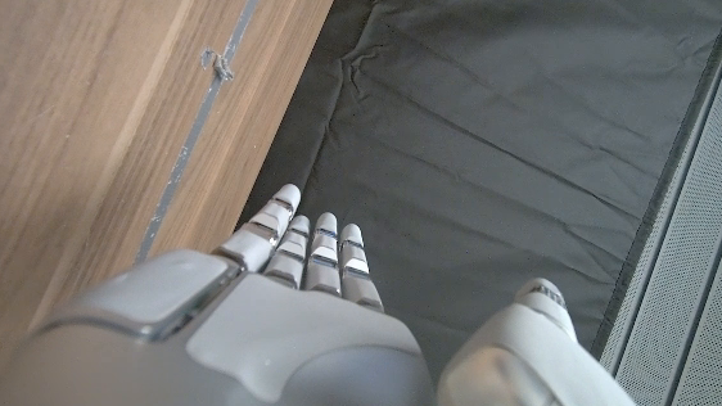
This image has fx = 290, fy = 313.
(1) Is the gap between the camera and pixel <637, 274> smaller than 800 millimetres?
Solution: No.
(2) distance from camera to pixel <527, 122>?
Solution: 618 millimetres.
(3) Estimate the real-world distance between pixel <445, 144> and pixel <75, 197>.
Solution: 553 millimetres.
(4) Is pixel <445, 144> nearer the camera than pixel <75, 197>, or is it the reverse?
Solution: Pixel <75, 197>.
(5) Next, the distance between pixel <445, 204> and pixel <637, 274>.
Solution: 1196 millimetres.
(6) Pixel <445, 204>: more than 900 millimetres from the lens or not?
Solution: No.
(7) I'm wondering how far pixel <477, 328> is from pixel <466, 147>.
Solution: 358 millimetres.
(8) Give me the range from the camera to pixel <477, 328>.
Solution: 599 millimetres.
